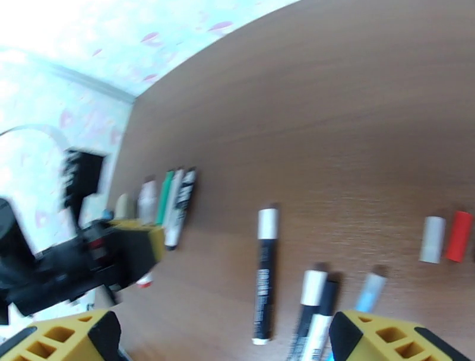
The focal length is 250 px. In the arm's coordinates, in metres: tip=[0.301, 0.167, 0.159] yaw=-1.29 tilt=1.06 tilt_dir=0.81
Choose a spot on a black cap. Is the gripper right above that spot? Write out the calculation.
Black cap: at (330, 288)
Going straight down, the gripper lands at: (346, 298)
Error right in the image ≈ -0.011 m
Error up in the image ≈ 0.012 m
Image right, in the arm's axes = (cos(yaw), sin(yaw)) = (cos(-1.29), sin(-1.29)) = (0.277, -0.961)
Image up, in the arm's axes = (-sin(yaw), cos(yaw)) = (0.961, 0.277)
Move = error right × image right + error up × image up = -0.011 × (0.277, -0.961) + 0.012 × (0.961, 0.277) = (0.008, 0.014) m
New position = tip + move = (0.301, 0.167) + (0.008, 0.014) = (0.309, 0.181) m
Length of the move = √(0.008² + 0.014²) = 0.016 m
Lined up (within 0.02 m)? 0.016 < 0.02, so yes
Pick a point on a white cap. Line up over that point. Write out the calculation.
White cap: at (434, 226)
Going straight down, the gripper lands at: (346, 298)
Error right in the image ≈ 0.090 m
Error up in the image ≈ 0.045 m
Image right, in the arm's axes = (cos(yaw), sin(yaw)) = (cos(-1.29), sin(-1.29)) = (0.277, -0.961)
Image up, in the arm's axes = (-sin(yaw), cos(yaw)) = (0.961, 0.277)
Move = error right × image right + error up × image up = 0.090 × (0.277, -0.961) + 0.045 × (0.961, 0.277) = (0.068, -0.074) m
New position = tip + move = (0.301, 0.167) + (0.068, -0.074) = (0.369, 0.093) m
Length of the move = √(0.068² + (-0.074)²) = 0.100 m
Already lined up (within 0.02 m)? 0.100 ≥ 0.02, so no
